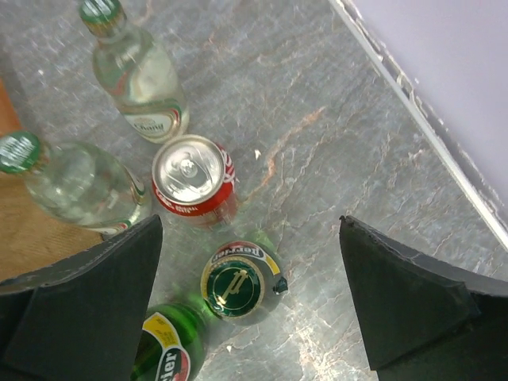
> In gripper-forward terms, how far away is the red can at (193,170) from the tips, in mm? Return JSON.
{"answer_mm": 75}
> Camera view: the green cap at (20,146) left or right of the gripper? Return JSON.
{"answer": "left"}
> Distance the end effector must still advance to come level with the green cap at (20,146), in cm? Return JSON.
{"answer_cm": 4.9}
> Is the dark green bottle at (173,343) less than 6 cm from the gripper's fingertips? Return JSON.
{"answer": false}
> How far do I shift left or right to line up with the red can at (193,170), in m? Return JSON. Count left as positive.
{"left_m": 0.042}
